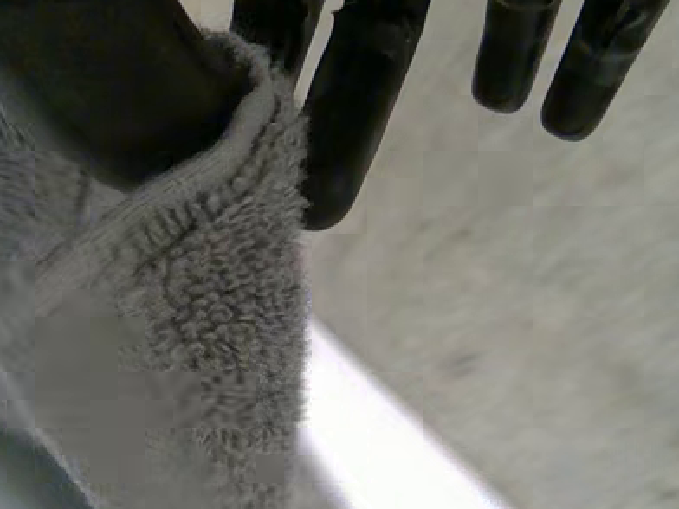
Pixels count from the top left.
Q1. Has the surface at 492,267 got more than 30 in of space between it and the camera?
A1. no

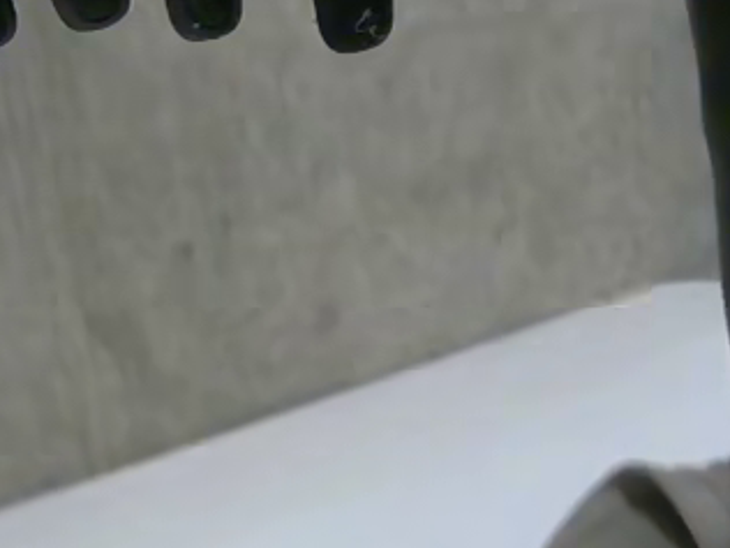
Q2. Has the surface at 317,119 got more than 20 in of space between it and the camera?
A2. yes

